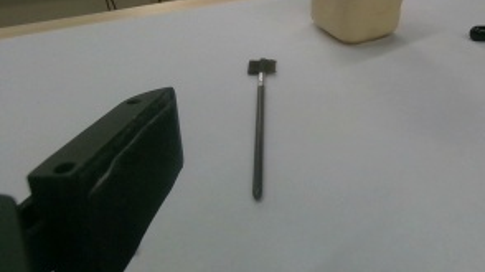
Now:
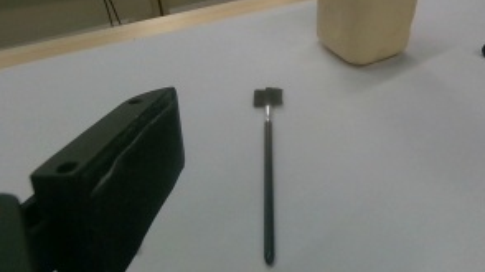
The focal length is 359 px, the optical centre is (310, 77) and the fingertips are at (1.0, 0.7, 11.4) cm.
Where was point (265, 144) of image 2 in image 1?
[257, 104]
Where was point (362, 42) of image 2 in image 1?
[353, 19]
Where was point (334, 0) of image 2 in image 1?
out of view
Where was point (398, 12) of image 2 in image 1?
out of view
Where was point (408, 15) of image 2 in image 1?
out of view
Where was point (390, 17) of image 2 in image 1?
out of view
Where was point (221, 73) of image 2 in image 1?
[217, 47]
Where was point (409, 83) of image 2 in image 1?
[400, 60]
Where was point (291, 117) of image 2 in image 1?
[283, 85]
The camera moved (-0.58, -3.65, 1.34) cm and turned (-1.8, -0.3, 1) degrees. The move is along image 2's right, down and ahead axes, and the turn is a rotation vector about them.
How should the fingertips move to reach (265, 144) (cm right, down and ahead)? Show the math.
Match in image 1: (257, 104)
Lens distortion: small
Without the rotation = (257, 104) rotated by (1.8, 0.3, -1) degrees = (259, 94)
Shift in y = 94 - 144 = -50 px
Pixels from centre = 94 - 77 = 17 px
Depth = (focal length * move down - pixels from centre * move ahead) / shift = (359 * (-3.65) - 17 * 1.34) / (-50) = (-1310.35 - 22.78) / (-50) = -1333.13 / (-50) = 26.7 cm
Right of the camera = (x - centre x) * depth / focal length = (265 - 310) * 26.7 / 359 = -3.3 cm
Down from the camera = (y - centre y) * depth / focal length = (144 - 77) * 26.7 / 359 = 5.0 cm
Offset = (right, down, depth) - fingertips = (-3.3, 5.0, 26.7) - (1.0, 0.7, 11.4) = (-4.3, 4.3, 15.3) cm
Is that point where the fingertips would close? no
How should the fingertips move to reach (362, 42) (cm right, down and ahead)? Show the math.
Match in image 1: (353, 19)
Lens distortion: small
Without the rotation = (353, 19) rotated by (1.8, 0.3, -1) degrees = (354, 7)
Shift in y = 7 - 42 = -35 px
Pixels from centre = 7 - 77 = -70 px
Depth = (focal length * move down - pixels from centre * move ahead) / shift = (359 * (-3.65) - (-70) * 1.34) / (-35) = (-1310.35 - (-93.8)) / (-35) = -1216.55 / (-35) = 34.8 cm
Right of the camera = (x - centre x) * depth / focal length = (362 - 310) * 34.8 / 359 = 5.0 cm
Down from the camera = (y - centre y) * depth / focal length = (42 - 77) * 34.8 / 359 = -3.4 cm
Offset = (right, down, depth) - fingertips = (5.0, -3.4, 34.8) - (1.0, 0.7, 11.4) = (4.0, -4.1, 23.4) cm
Is that point where the fingertips would close? no
